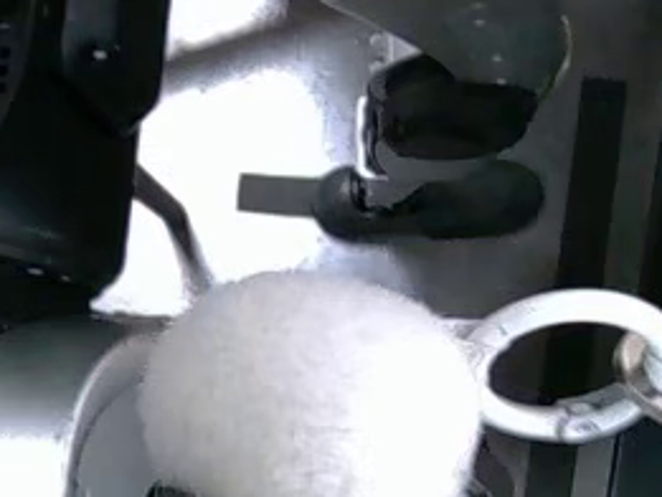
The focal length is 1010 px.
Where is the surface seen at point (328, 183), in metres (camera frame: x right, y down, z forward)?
(-0.004, -0.053, 0.861)

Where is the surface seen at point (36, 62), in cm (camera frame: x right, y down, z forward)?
(-6.0, -3.8, 20.4)

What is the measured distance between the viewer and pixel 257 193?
0.893 metres

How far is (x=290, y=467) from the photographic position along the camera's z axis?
0.235 ft

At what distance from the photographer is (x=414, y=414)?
0.076 m

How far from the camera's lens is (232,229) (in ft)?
2.920

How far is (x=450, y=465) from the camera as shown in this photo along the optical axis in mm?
76

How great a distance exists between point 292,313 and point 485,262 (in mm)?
792

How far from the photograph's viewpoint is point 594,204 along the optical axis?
860mm

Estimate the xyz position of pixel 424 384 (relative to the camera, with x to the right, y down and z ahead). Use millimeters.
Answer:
(7, 11, 79)

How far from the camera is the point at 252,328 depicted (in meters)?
0.080

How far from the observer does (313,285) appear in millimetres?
86

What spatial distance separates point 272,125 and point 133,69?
0.677 m

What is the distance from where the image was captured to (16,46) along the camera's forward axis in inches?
7.92

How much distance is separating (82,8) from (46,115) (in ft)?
0.076
